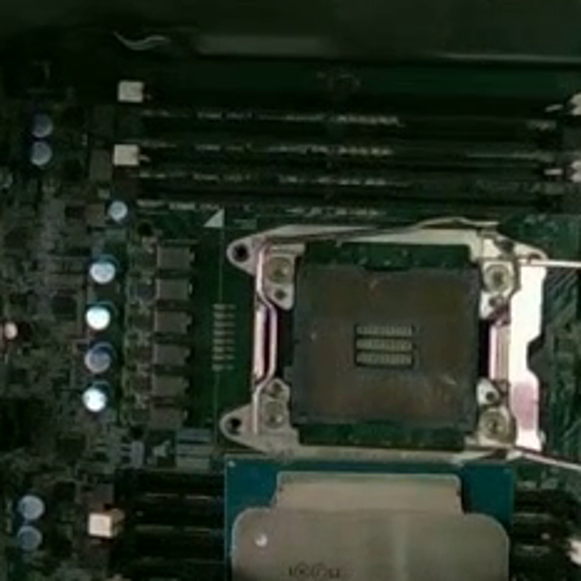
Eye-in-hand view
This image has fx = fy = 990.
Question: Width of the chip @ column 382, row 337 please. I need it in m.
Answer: It measures about 0.059 m.

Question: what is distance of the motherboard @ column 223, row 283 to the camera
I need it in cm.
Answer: The depth is 32.0 cm.

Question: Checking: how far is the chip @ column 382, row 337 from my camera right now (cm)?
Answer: I'd say 31.5 cm.

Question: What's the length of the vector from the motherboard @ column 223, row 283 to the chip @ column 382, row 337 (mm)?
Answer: It comes to 54 mm.

